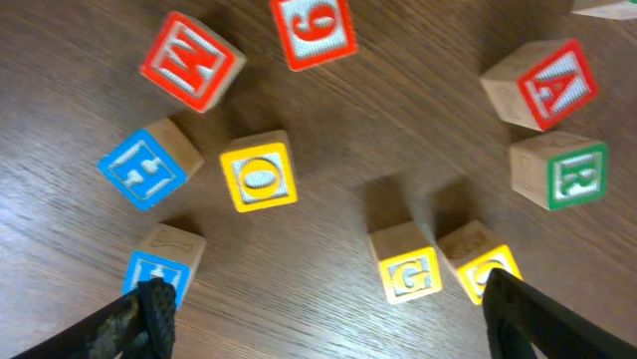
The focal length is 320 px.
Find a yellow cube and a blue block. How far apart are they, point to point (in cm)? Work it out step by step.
Yellow cube: pixel (255, 159), depth ≈ 14.9 cm
Blue block: pixel (149, 267), depth ≈ 16.5 cm
Difference across the image ≈ 7.9 cm
Depth difference = 16.5 - 14.9 = 1.6 cm
Distance = √(difference across the image² + depth difference²) = √(7.9² + 1.6²) = 8.1 cm
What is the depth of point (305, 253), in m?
0.20
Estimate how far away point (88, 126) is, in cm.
16.8
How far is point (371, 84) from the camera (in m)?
0.17
